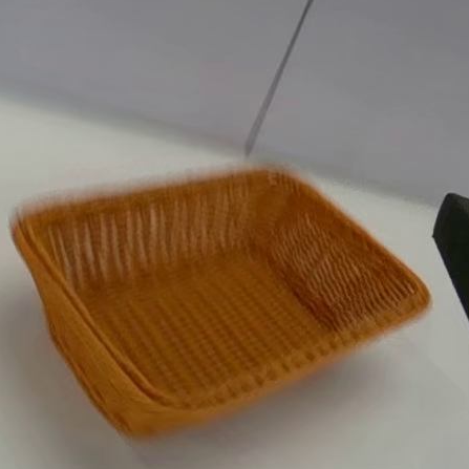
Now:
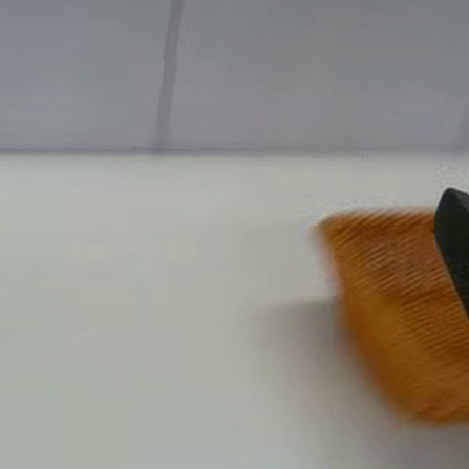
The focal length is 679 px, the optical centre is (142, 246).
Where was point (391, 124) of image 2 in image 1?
out of view
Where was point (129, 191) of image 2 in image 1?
hidden
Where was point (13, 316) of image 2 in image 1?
hidden
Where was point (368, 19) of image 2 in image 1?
out of view
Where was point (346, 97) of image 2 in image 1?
[448, 146]
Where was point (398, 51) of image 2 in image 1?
out of view
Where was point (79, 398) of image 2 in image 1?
hidden
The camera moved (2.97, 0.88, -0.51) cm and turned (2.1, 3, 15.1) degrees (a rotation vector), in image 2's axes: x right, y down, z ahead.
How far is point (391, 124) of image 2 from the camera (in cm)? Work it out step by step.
Same point in image 1: out of view, so can't triangulate
Depth by eye ≈ 82.0 cm
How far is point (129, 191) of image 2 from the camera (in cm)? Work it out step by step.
Same point in image 1: hidden, so can't triangulate
Depth by eye ≈ 69.2 cm
